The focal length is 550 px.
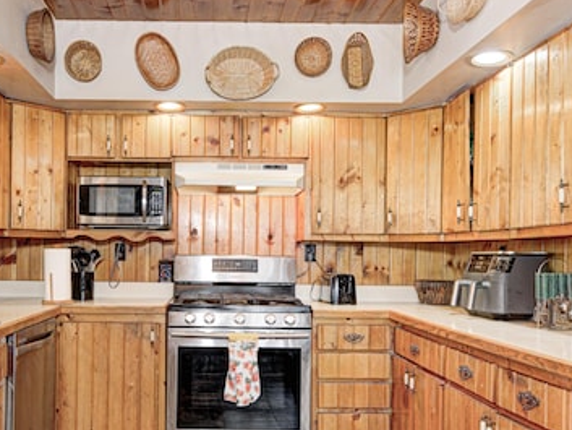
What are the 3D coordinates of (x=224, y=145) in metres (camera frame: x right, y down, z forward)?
(-0.40, -0.43, 3.50)

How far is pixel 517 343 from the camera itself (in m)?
2.04

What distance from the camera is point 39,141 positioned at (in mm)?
3273

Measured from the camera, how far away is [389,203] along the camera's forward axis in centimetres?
361

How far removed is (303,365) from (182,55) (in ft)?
6.38

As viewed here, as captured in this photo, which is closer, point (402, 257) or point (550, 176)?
point (550, 176)

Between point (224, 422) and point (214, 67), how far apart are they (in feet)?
6.74

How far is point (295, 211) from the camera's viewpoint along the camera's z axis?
148 inches

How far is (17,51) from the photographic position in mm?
2627

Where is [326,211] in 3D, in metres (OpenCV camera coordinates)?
(0.24, -0.01, 3.59)

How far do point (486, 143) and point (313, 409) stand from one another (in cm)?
170

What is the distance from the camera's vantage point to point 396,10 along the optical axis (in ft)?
10.9

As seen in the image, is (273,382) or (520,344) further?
(273,382)

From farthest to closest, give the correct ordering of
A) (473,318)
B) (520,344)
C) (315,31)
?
(315,31)
(473,318)
(520,344)

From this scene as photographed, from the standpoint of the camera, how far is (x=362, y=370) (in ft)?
10.5

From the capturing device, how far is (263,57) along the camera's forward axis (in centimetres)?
337

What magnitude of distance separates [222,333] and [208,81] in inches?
57.9

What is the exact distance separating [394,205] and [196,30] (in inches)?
63.3

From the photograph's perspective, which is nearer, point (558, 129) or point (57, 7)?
point (558, 129)

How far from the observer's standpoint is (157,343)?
10.1ft

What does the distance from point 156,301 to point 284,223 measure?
1.00m

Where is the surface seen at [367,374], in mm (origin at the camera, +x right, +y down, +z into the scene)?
(457, 916, 3207)

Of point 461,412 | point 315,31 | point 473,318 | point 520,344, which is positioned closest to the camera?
point 520,344
